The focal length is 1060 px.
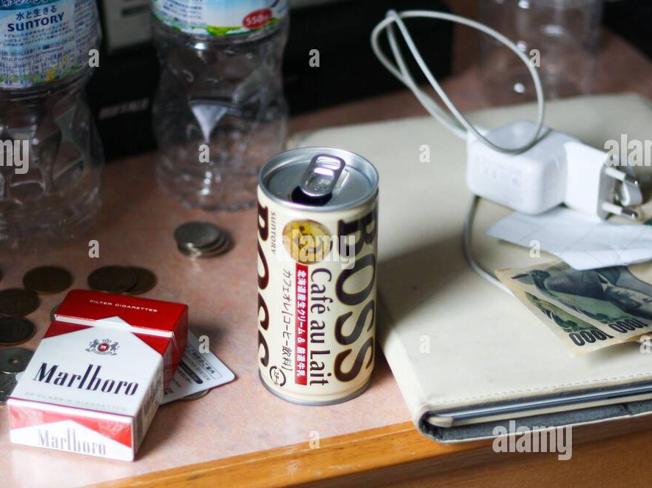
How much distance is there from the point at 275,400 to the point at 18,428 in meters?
0.17

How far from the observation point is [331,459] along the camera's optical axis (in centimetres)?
67

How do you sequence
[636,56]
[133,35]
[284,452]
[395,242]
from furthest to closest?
[636,56]
[133,35]
[395,242]
[284,452]

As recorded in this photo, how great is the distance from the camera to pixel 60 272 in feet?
2.70

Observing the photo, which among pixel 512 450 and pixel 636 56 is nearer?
pixel 512 450

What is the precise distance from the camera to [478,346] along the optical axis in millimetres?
721

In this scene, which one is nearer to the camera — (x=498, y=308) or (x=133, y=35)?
(x=498, y=308)

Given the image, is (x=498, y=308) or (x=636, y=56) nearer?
(x=498, y=308)

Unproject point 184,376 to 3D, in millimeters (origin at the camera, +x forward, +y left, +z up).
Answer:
(730, 98, -91)

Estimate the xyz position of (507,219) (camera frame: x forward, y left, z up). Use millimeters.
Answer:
(849, -145, 20)

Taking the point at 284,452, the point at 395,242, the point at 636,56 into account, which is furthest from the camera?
the point at 636,56

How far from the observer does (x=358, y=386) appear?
71 cm

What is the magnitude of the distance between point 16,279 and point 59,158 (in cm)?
14

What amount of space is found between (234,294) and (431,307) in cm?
16

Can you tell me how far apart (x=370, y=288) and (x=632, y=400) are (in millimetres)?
193

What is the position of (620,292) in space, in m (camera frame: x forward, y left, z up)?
(0.77, -0.21, -0.04)

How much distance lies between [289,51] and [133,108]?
16cm

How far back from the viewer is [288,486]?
662mm

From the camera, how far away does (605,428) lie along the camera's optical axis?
73 cm

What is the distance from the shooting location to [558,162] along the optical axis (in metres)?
0.84

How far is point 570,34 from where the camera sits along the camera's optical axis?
47.8 inches

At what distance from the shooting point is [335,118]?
3.40 ft

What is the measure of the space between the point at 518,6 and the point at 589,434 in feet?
2.09
